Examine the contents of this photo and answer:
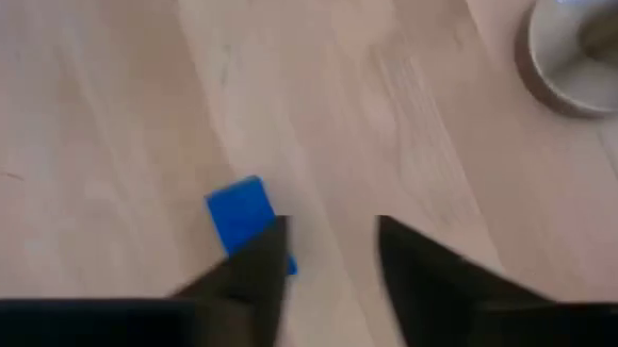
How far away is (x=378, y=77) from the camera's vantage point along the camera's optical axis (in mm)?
224

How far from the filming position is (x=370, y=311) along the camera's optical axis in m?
0.21

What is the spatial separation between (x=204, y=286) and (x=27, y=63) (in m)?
0.24

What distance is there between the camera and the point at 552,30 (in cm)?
21.4

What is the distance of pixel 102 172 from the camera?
0.680 feet

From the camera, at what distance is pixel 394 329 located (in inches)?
8.19

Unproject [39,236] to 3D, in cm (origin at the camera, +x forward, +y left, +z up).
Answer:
(20.1, 16.2, -3.8)

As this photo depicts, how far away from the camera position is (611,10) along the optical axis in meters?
0.20

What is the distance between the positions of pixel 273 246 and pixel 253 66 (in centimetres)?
16.5

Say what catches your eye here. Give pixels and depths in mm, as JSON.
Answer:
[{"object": "flat blue rectangle", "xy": [247, 217], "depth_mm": 190}]

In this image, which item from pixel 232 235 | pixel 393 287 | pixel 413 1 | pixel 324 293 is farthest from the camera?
pixel 413 1

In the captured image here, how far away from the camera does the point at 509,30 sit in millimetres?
233

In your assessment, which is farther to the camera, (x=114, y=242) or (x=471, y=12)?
(x=471, y=12)

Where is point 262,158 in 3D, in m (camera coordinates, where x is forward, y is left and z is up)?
(0.214, 0.029, 0.010)

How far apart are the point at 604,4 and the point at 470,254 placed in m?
0.17

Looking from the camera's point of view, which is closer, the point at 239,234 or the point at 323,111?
the point at 239,234

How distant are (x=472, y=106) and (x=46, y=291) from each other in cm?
28.6

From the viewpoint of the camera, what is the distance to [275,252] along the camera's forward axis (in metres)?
0.08
